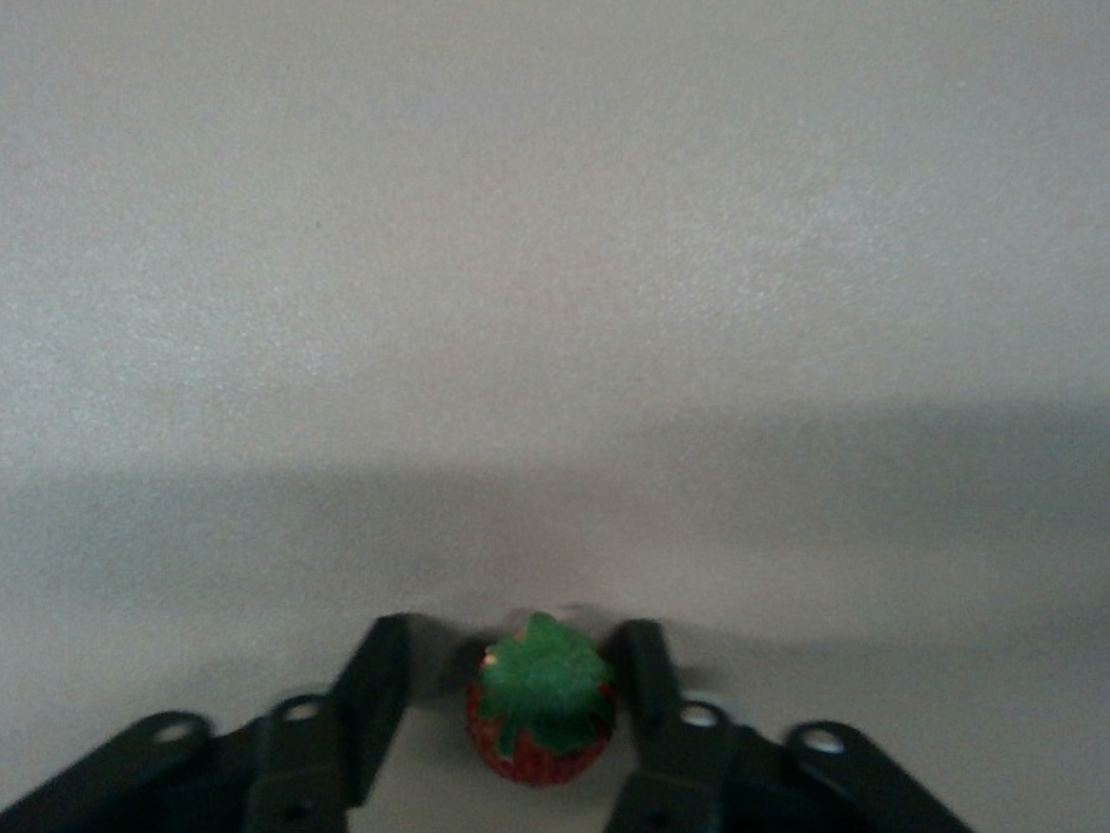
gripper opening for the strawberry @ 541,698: 3 cm
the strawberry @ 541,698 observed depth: 13 cm
